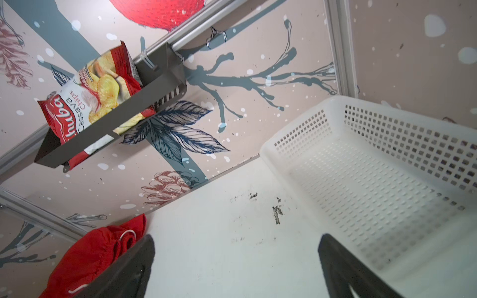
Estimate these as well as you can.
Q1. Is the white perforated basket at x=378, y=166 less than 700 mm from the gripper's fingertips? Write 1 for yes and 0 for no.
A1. 1

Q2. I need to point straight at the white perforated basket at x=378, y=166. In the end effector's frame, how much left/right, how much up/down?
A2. right by 321 mm, down by 118 mm

